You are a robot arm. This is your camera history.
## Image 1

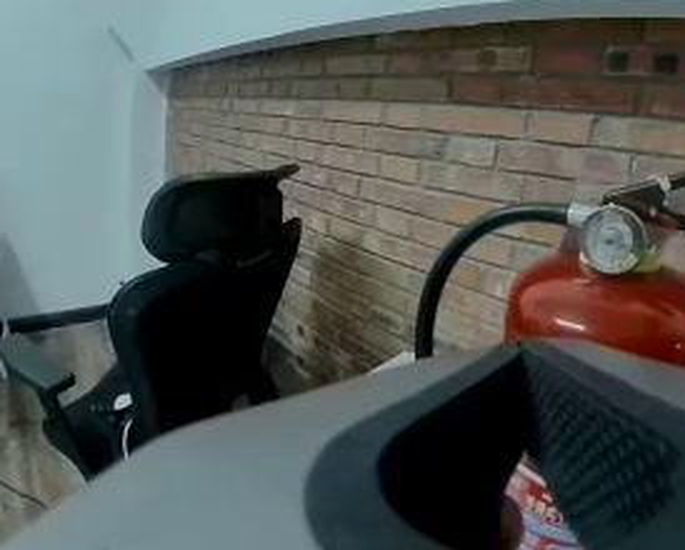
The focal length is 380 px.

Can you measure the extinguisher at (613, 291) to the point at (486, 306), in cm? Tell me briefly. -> ~55.7cm
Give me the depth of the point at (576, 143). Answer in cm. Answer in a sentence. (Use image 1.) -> I'd estimate 48.5cm.
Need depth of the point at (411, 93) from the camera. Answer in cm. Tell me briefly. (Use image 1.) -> Roughly 73.3cm from the viewpoint.
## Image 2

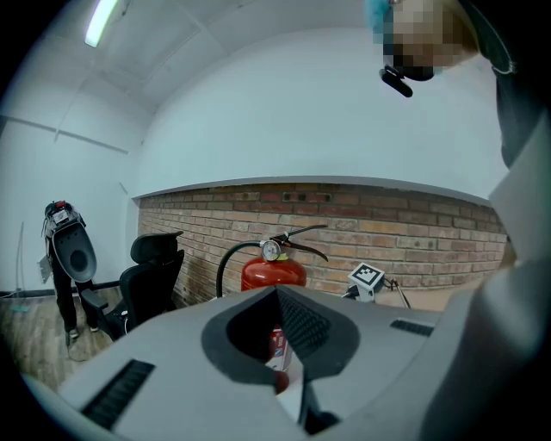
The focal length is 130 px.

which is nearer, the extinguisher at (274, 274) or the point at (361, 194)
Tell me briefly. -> Should be the extinguisher at (274, 274).
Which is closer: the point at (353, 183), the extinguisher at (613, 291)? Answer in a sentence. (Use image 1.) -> The extinguisher at (613, 291) is the nearer one.
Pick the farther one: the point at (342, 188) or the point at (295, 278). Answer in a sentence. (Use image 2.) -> That's the point at (342, 188).
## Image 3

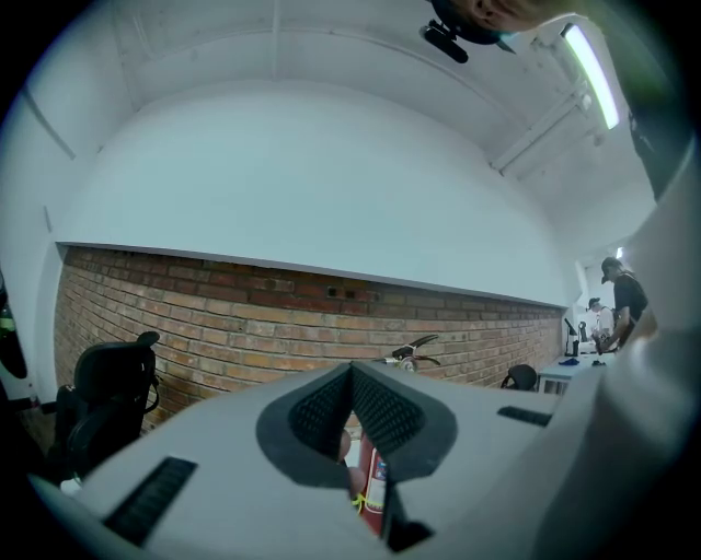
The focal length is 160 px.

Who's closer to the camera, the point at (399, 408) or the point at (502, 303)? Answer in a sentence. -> It looks like the point at (399, 408) is nearer.
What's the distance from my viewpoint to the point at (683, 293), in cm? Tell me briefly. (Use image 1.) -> Roughly 15.1cm from the viewpoint.
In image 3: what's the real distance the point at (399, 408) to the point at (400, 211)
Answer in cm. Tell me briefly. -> About 73.3cm.
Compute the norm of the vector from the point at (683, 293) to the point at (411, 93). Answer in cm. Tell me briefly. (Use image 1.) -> 70.6cm or so.
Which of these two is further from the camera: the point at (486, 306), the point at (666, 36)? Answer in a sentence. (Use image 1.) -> The point at (486, 306) is farther.
